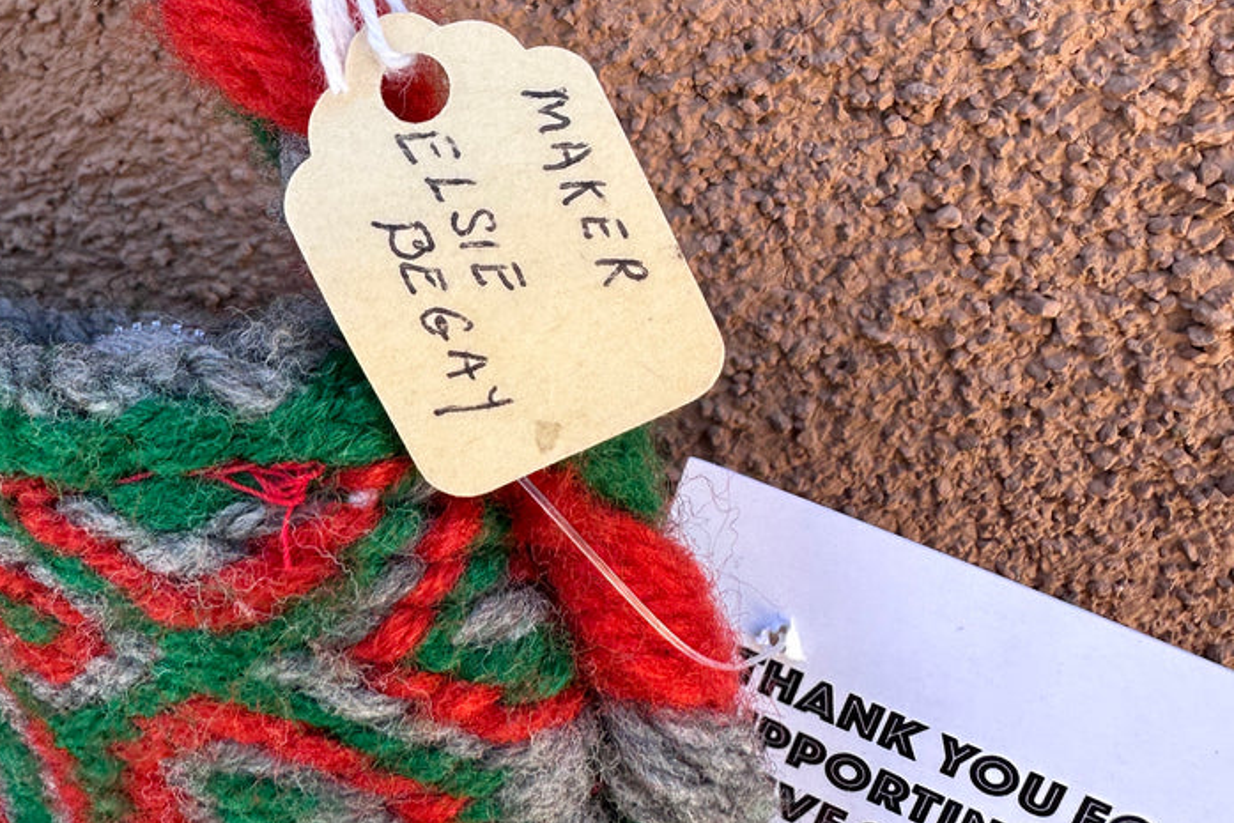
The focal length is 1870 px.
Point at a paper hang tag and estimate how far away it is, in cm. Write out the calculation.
Position in the image: (496, 257)
Opposite edges: (383, 20), (593, 443)
Apparent size = sqrt((593 - 383)**2 + (443 - 20)**2) = 472 px
Physical size ~ 4.3 cm
Distance from the camera = focal length * physical size / apparent size = 1870 * 4.3 / 472 = 17.0 cm
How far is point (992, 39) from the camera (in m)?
0.212
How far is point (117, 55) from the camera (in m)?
0.245
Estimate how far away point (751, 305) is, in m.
0.224
